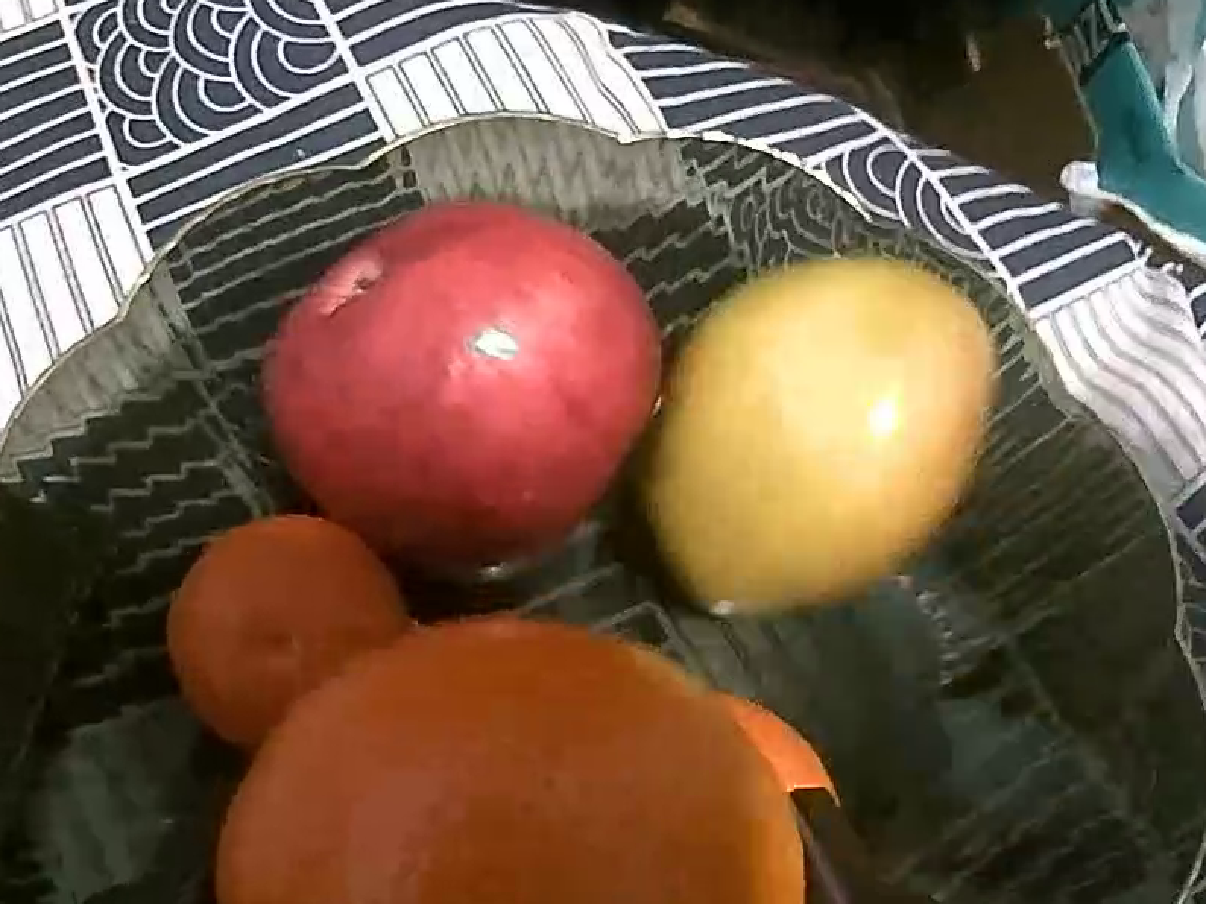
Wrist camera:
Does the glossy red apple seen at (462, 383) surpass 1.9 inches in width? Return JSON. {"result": true}
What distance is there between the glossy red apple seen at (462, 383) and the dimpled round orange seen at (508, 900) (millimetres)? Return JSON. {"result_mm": 92}
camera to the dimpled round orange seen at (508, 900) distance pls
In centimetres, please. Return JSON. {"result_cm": 7.5}
